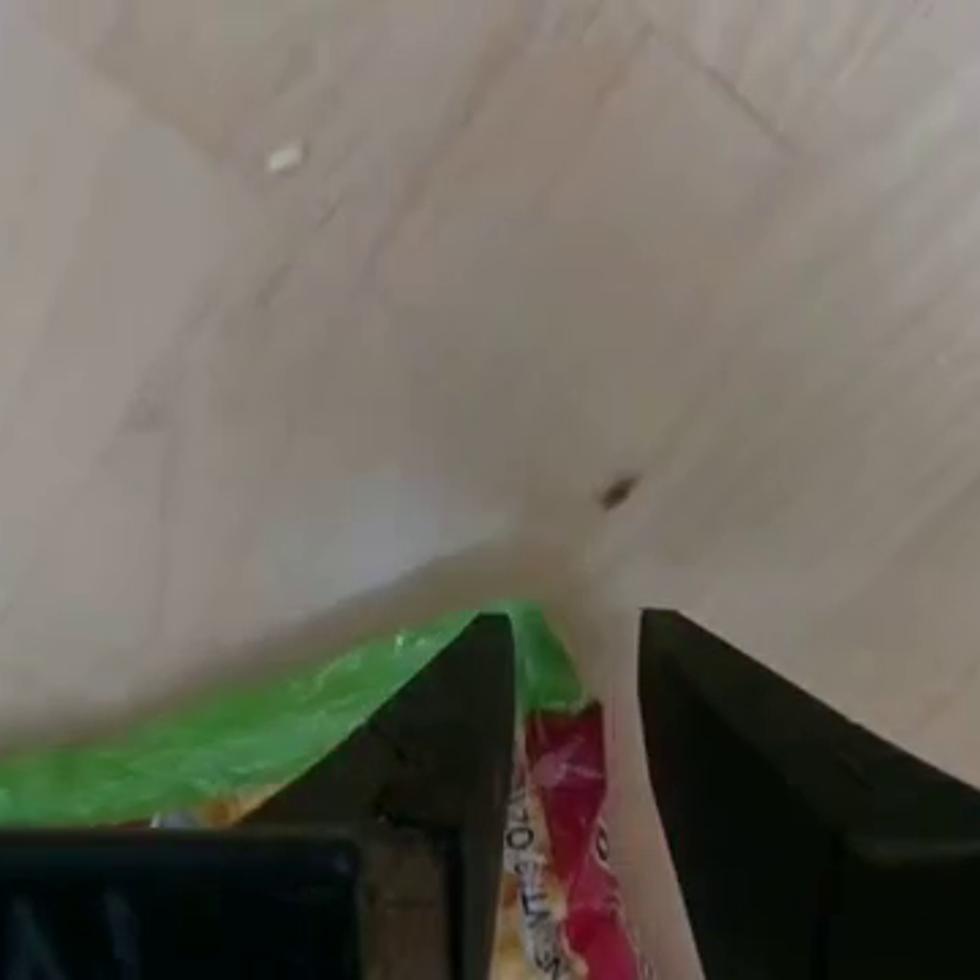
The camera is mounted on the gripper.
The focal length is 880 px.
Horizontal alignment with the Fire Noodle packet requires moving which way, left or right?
left
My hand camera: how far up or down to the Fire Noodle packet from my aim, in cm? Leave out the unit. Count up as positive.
-2.8
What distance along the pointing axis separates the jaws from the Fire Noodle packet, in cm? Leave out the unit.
1.4
